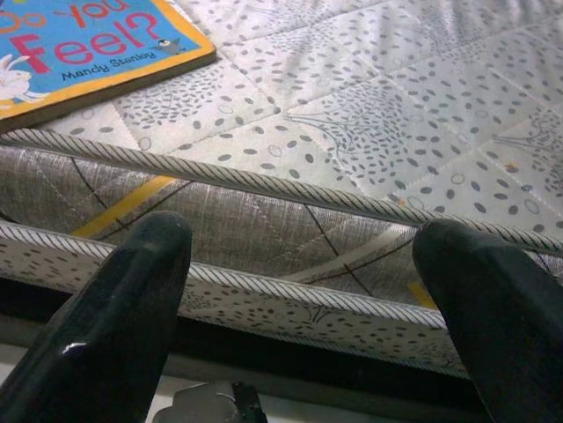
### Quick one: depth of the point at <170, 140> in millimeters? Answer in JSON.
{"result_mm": 242}

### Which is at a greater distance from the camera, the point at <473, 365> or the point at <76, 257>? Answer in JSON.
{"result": "point at <76, 257>"}

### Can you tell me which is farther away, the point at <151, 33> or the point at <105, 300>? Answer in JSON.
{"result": "point at <151, 33>"}

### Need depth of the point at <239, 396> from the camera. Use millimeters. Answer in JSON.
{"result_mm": 271}

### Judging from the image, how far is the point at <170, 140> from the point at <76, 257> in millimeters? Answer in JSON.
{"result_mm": 118}

